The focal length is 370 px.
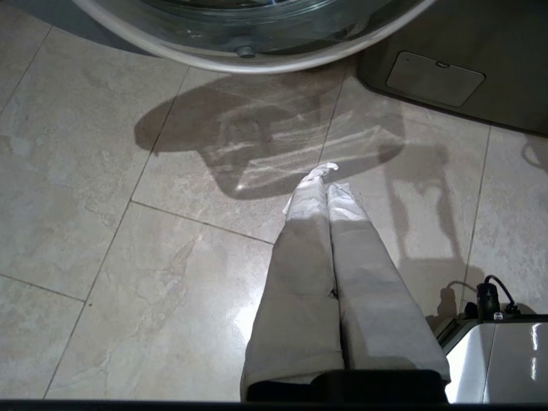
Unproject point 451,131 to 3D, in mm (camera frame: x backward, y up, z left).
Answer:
(-798, 162, -390)

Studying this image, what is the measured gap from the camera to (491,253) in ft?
2.360

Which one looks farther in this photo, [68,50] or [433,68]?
[68,50]

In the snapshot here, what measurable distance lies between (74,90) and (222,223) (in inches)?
17.90

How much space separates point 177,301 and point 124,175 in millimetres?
285

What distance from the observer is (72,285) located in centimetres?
72.4

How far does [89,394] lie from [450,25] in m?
0.890

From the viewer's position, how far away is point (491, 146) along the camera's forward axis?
0.787 m

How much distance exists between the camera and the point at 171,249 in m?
0.739

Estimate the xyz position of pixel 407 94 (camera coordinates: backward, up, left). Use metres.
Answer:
(-0.786, 0.238, -0.288)

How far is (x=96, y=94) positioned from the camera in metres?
0.836

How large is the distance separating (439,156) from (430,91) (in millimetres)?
139

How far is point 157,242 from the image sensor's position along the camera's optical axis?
74.3 cm

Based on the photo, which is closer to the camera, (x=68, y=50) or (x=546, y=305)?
(x=546, y=305)

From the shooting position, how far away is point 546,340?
1.446ft

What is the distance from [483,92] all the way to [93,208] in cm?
80.9

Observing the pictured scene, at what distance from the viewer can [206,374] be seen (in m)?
0.673

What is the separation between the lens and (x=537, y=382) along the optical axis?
0.430 metres

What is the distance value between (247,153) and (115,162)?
27.6cm

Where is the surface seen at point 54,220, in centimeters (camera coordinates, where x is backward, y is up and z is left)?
(-76.0, -3.1, 44.0)
